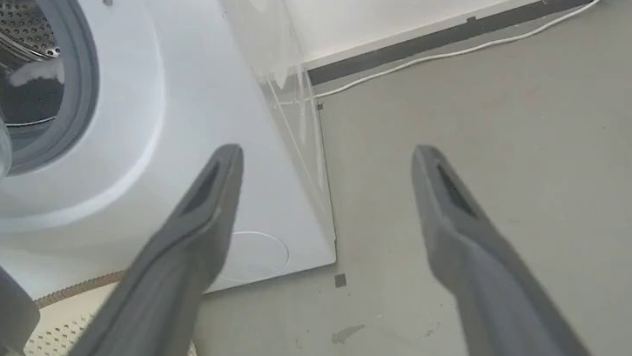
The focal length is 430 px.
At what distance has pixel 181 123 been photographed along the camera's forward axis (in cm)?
44.4

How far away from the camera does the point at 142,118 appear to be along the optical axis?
1.512 ft

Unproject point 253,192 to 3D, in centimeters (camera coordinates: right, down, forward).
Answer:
(-7.5, 1.7, 52.2)

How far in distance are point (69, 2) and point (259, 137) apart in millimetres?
221

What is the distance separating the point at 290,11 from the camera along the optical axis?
919mm

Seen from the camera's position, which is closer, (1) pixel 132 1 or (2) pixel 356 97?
(1) pixel 132 1

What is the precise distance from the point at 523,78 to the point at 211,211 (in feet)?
2.915

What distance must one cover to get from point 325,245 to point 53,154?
14.05 inches

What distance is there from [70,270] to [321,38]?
67.9 cm

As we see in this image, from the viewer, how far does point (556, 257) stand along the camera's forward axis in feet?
1.890

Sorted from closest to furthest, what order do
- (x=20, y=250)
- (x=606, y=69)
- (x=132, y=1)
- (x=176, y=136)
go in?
(x=132, y=1), (x=176, y=136), (x=20, y=250), (x=606, y=69)

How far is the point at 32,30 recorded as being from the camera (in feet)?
1.992

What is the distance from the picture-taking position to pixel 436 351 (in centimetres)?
54.4

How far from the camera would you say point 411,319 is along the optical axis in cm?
58.1

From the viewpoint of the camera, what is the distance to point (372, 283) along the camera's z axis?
0.634m

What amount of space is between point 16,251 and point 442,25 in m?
0.904

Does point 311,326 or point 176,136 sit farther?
point 311,326

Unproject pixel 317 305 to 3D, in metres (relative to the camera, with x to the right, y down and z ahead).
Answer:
(0.002, 0.182, 0.637)

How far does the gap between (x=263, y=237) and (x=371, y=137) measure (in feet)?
1.198

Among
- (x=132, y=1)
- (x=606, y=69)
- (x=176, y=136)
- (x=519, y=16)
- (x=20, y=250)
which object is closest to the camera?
(x=132, y=1)

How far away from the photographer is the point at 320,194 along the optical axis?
25.09 inches

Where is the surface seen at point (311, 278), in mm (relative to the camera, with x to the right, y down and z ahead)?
(-7, 151, 670)

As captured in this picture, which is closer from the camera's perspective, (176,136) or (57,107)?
(176,136)
